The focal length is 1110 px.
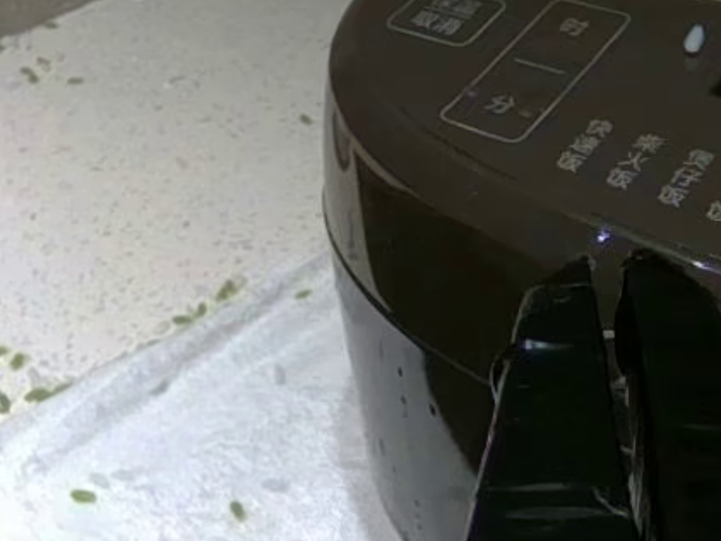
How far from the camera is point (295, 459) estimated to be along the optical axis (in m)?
0.399

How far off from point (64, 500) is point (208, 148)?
0.226 metres

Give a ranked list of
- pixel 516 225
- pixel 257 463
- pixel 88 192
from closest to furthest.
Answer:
pixel 516 225
pixel 257 463
pixel 88 192

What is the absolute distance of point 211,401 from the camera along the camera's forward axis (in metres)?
0.426

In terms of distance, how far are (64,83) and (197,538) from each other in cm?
33.0

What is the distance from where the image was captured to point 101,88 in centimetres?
62.2

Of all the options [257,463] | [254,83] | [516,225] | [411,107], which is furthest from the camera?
[254,83]

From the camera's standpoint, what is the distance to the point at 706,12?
22.2 centimetres

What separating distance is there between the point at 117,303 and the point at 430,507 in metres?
0.260

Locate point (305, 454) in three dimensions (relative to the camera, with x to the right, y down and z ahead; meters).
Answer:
(-0.019, 0.067, 0.400)

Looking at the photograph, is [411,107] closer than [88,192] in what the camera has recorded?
Yes

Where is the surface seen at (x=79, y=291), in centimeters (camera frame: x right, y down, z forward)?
(-11.8, 1.1, 49.3)

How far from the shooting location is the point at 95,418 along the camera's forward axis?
0.426m

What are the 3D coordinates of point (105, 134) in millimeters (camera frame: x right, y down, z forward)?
(-126, -67, 586)

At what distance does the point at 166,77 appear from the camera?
24.55 inches

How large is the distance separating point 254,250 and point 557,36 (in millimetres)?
293

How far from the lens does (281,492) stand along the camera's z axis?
1.271 ft

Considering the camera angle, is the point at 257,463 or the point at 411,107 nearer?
the point at 411,107

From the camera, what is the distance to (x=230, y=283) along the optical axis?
488 mm

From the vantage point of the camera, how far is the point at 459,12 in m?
0.238

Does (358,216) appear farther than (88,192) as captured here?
No

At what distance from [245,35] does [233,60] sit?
0.027m
